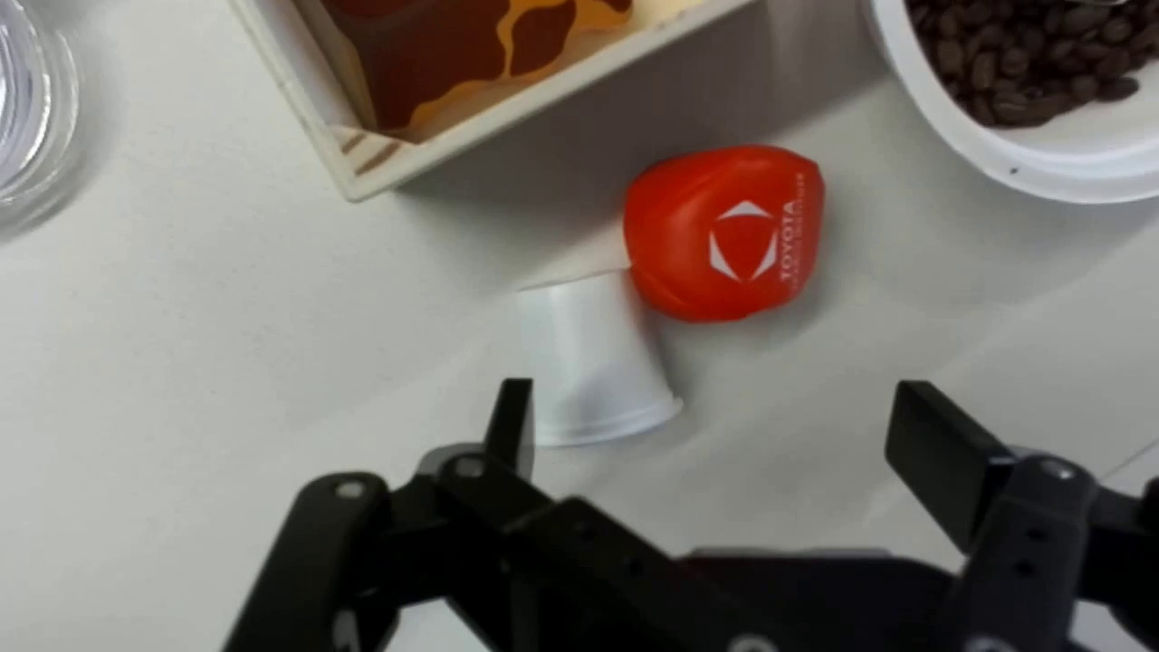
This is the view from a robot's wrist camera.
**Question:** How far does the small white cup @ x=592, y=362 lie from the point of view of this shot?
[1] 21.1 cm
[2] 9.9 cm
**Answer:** [1]

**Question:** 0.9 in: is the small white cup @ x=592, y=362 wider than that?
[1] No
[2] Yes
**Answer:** [2]

